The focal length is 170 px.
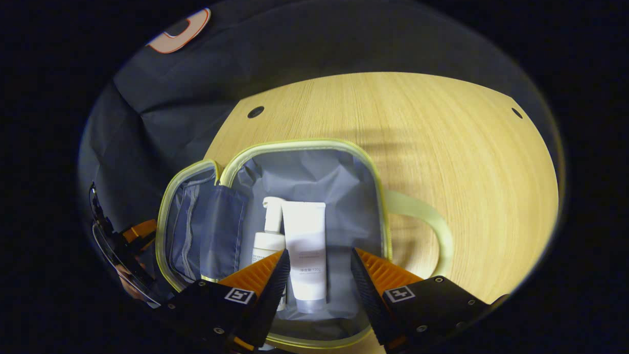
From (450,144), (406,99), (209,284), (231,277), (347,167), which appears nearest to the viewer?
(209,284)

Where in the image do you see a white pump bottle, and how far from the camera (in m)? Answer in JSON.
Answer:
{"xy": [269, 233], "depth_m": 0.173}

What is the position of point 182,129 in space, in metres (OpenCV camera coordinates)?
(-0.479, -0.201, 0.427)

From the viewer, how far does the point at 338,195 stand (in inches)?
8.15

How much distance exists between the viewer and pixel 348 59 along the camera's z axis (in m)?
0.321

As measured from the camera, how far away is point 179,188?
27.2cm

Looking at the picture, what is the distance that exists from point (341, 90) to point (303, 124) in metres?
0.156

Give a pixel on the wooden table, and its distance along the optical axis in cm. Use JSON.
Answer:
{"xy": [448, 146], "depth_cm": 22.4}

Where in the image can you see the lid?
(203, 228)

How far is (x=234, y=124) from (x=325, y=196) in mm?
397

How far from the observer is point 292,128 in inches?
13.61

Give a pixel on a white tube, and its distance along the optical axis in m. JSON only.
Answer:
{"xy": [306, 243], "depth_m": 0.168}

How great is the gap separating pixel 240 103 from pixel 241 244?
1.688 ft

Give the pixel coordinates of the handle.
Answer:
(443, 233)

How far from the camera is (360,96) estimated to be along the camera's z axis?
33.7 centimetres

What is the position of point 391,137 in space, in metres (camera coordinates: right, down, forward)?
(0.139, -0.083, 0.267)

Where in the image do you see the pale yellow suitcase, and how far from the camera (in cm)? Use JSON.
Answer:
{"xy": [300, 144], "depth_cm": 19.8}

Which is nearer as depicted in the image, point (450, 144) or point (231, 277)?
point (231, 277)

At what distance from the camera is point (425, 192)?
0.683 feet

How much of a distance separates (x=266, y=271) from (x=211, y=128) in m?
0.606

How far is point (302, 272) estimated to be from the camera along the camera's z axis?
0.153m

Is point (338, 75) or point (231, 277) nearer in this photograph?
point (231, 277)

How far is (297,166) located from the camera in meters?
0.221
